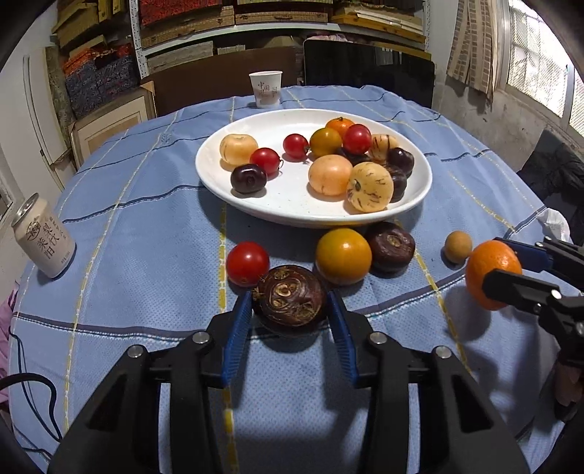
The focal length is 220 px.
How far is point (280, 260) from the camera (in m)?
0.168
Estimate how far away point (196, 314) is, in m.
0.138
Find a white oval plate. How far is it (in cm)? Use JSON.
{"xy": [288, 201], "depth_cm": 19.9}
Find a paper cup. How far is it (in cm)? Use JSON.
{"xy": [266, 82], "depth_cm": 38.7}
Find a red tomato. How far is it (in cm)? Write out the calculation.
Location: (248, 260)
Endpoints: (231, 280), (262, 247)
Apparent span = sqrt((262 - 231)^2 + (280 - 247)^2) = 45 px
True span ≈ 3.0 cm
Distance from the camera = focal length * true span / apparent span = 220 * 3.0 / 45 = 14.7 cm
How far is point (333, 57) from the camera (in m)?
2.142
